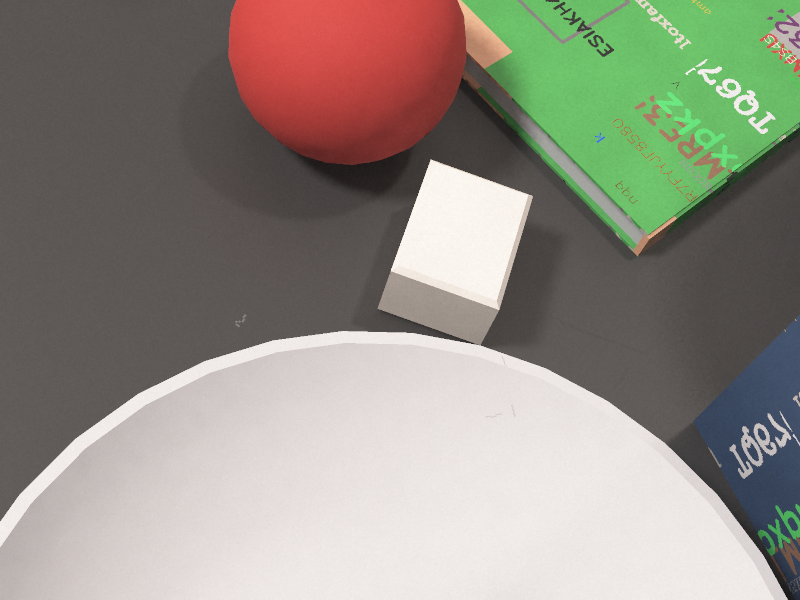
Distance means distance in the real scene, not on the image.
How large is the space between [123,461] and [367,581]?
63 mm

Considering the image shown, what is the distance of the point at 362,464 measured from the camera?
28.6 centimetres

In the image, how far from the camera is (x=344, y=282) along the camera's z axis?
0.32 m

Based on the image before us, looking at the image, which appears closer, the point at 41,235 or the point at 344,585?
the point at 344,585

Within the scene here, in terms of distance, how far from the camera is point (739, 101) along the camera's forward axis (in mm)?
365

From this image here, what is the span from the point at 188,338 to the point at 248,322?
1.6 centimetres

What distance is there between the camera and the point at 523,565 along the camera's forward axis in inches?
11.30

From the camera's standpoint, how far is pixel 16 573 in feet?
0.81

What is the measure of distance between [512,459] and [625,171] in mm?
100

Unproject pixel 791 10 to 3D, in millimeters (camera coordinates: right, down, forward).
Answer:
(123, -91, 387)

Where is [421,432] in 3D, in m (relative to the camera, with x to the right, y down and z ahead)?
(0.005, 0.031, 0.287)

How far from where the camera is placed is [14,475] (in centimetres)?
28.3

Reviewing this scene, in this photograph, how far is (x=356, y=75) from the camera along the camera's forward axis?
0.30 m

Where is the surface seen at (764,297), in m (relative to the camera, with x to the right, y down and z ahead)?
(0.102, -0.001, 0.345)

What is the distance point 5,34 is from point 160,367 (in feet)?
0.36

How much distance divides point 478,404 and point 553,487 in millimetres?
26

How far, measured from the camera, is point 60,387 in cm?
29.5

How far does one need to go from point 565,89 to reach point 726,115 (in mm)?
49

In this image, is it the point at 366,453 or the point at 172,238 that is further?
the point at 172,238

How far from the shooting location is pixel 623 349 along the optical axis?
0.33m
